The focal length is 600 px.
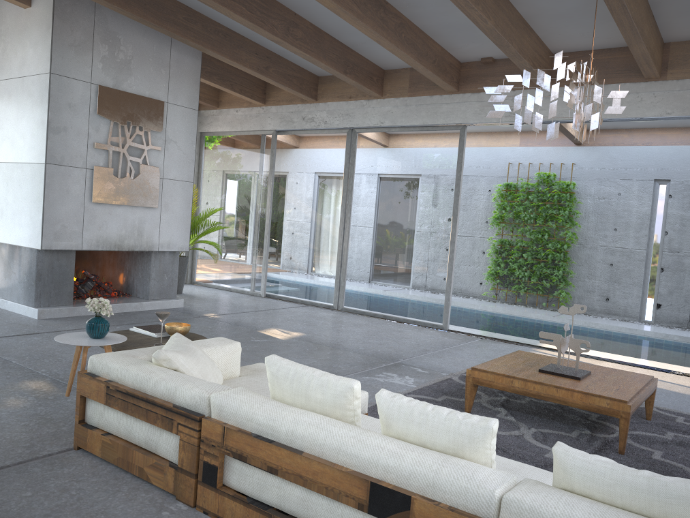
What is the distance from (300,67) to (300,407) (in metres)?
7.08

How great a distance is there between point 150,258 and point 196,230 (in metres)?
1.51

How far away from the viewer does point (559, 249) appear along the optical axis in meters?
11.1

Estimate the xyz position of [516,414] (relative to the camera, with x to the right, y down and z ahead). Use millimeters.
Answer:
(1275, 1156, 4490)

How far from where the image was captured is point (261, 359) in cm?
562

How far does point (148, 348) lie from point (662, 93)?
5.91 metres

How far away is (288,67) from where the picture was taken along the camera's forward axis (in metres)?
8.61

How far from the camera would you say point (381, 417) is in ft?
7.78

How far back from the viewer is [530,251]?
11.4 metres

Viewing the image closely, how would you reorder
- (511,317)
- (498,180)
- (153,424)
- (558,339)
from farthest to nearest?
(498,180)
(511,317)
(558,339)
(153,424)

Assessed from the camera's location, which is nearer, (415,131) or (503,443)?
(503,443)

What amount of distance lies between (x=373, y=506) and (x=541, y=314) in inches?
355

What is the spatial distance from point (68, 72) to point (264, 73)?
256 cm

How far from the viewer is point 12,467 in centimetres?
299

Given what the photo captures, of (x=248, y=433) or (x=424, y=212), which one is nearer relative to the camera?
(x=248, y=433)

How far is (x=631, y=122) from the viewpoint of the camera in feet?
33.7

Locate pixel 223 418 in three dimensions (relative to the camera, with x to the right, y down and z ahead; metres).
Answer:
(-0.53, 0.70, 2.63)

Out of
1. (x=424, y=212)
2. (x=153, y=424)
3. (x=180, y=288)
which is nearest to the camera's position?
(x=153, y=424)

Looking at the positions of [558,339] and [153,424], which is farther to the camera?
[558,339]

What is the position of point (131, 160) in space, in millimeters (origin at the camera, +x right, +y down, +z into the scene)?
(-2608, -1200, 7358)

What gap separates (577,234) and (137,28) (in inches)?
320

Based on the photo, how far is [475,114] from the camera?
7728mm

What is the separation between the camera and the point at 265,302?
30.6 ft
